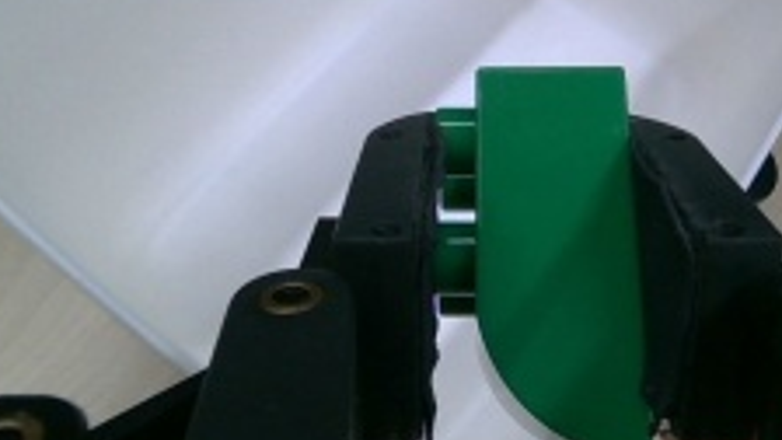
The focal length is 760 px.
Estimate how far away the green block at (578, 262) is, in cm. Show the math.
True span ≈ 2.0 cm
Edges: (476, 270), (636, 258)
Span in pixels = √((636 − 476)² + (270 − 258)²) = 160 px
Depth = focal length × true span / span in pixels = 760 × 2.0 / 160 = 9.5 cm
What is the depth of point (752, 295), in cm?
7.7
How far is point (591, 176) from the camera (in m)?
0.098
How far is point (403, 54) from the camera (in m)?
0.359
